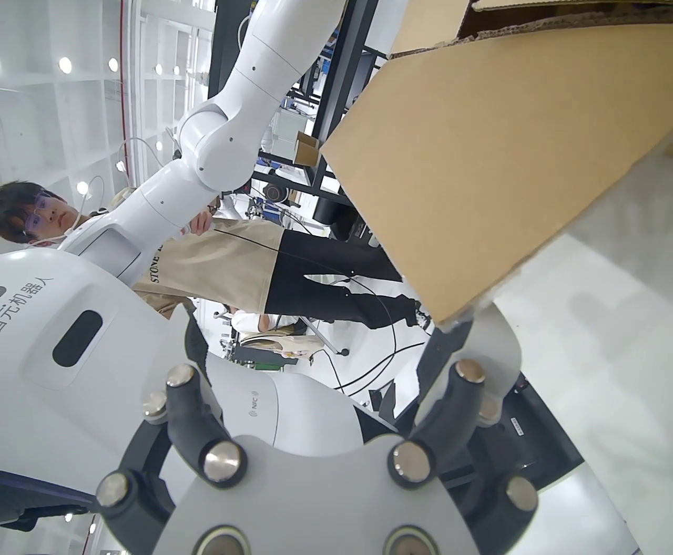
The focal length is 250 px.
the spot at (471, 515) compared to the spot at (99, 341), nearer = spot at (471, 515)
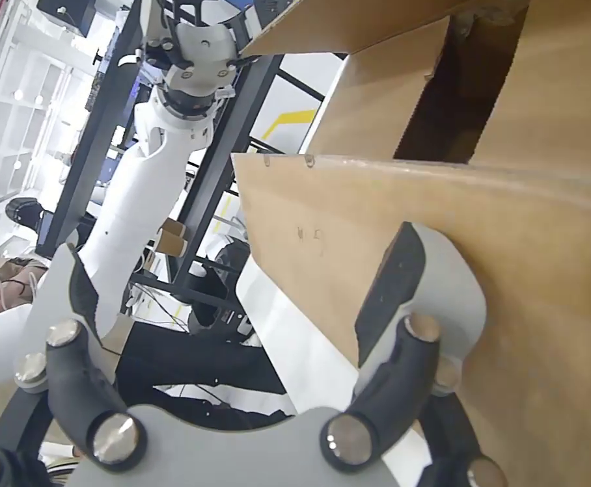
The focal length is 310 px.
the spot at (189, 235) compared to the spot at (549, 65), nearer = spot at (549, 65)
